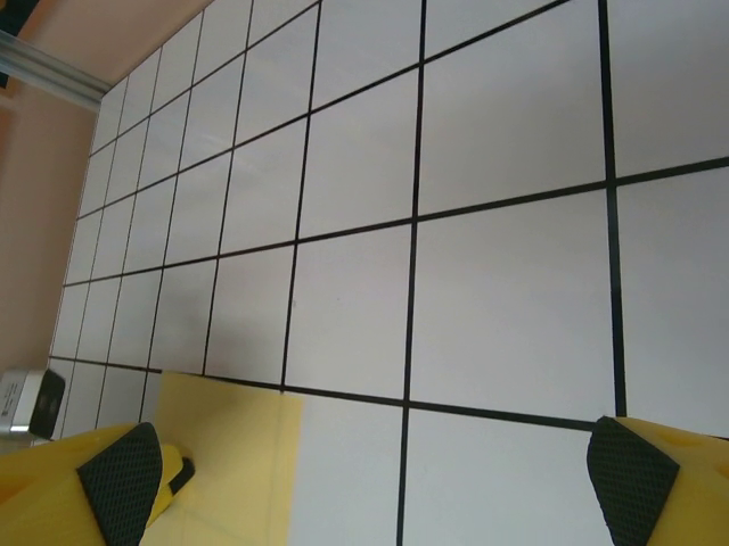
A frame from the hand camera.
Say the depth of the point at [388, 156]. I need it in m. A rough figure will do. 0.27m
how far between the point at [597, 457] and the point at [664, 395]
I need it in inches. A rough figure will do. 4in
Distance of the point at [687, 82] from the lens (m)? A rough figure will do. 0.18m
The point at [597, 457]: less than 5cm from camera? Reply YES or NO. NO
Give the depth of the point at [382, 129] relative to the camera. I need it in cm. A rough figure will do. 28cm
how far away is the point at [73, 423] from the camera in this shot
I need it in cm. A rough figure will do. 52cm
